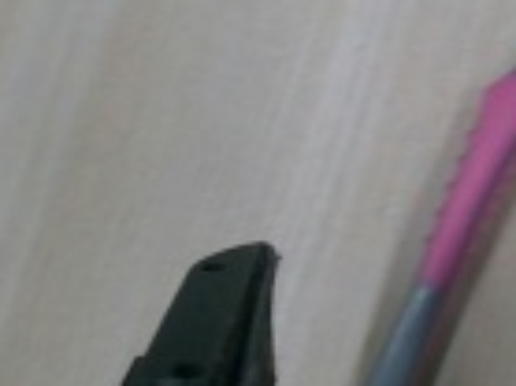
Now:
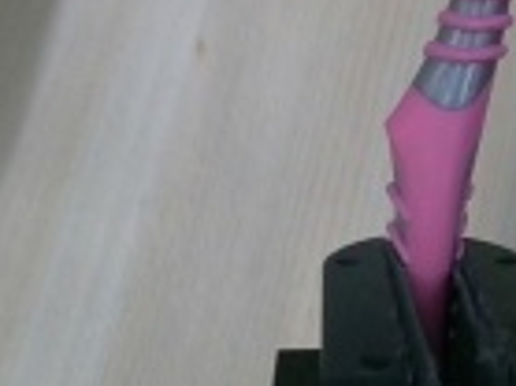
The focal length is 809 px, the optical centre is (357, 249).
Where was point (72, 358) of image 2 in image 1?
[79, 28]
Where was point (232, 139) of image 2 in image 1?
out of view
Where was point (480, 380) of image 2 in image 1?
on the gripper
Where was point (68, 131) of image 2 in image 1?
out of view
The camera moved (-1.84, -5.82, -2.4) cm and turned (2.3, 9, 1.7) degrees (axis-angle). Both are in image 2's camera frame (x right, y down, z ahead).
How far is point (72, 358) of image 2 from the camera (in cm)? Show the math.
In image 1: (79, 28)
Lens distortion: small
Corrected for the turn = (79, 28) rotated by (-2.3, -9, -1.7) degrees = (-75, 59)
Parallax in y = 59 - 358 = -299 px
Pixels from centre = 59 - 249 = -190 px
Depth = (focal length * move down - pixels from centre * move ahead) / parallax = (809 * (-5.82) - (-190) * (-2.4)) / (-299) = (-4708.38 - 456) / (-299) = -5164.38 / (-299) = 17.3 cm
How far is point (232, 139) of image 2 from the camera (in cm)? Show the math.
In image 1: out of view, so can't triangulate
Depth by eye ≈ 18.0 cm
